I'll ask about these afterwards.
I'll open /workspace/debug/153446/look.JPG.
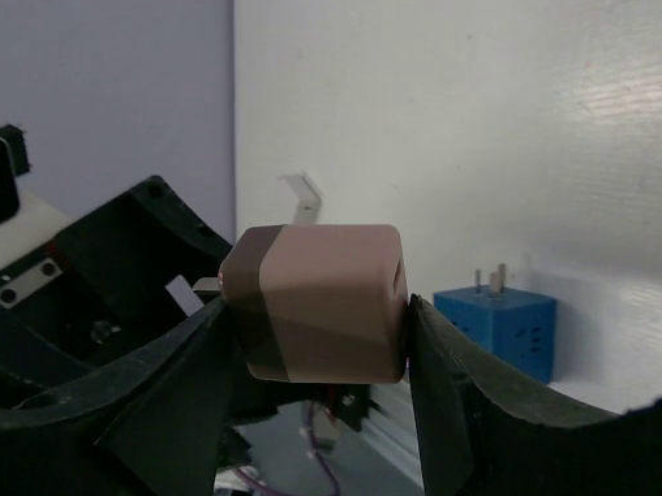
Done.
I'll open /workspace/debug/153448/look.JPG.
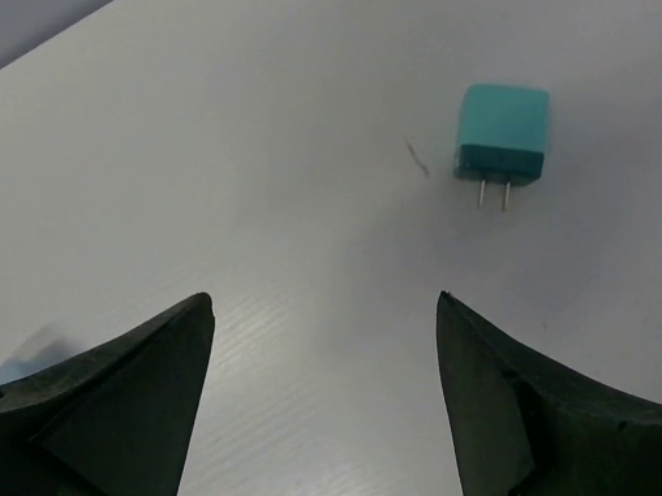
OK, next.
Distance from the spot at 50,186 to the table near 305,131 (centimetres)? approx 14.5 cm
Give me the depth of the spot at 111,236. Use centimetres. 28.1 cm, roughly.
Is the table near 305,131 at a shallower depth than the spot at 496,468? nope
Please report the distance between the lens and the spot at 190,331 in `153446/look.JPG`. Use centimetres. I'd estimate 11.4 cm.
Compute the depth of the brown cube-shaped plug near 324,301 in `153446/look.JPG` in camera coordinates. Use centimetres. Close to 12.5 cm.
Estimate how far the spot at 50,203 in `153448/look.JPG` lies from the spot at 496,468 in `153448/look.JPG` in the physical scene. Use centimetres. Approximately 27.4 cm.
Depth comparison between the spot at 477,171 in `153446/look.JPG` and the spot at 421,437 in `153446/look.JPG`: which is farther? The spot at 477,171 in `153446/look.JPG` sits farther back.
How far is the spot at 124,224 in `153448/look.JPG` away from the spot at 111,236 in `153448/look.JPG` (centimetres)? They're about 1.0 cm apart.
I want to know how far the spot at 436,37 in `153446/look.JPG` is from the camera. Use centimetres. Close to 40.8 cm.
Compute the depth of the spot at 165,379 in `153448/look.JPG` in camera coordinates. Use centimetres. About 11.1 cm.
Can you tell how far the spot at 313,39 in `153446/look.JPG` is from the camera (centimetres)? Estimated at 57.7 cm.
